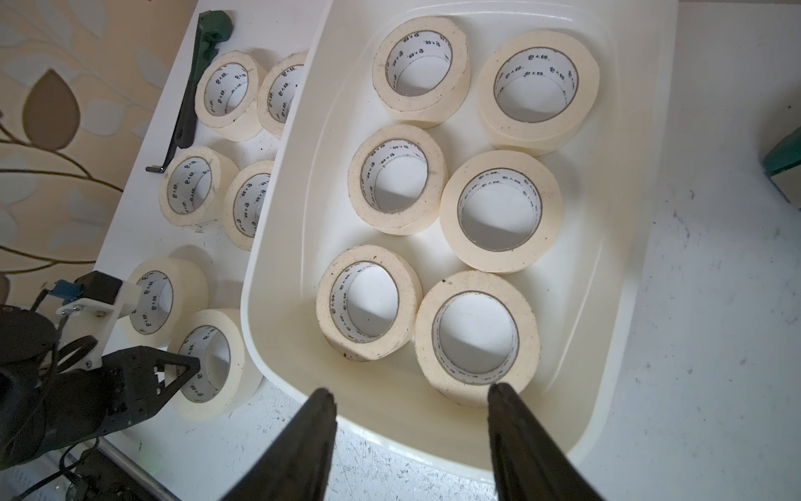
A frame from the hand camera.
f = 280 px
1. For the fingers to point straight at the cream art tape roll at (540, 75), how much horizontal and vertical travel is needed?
155 mm right, 107 mm up
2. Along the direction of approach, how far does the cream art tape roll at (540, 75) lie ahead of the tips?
311 mm
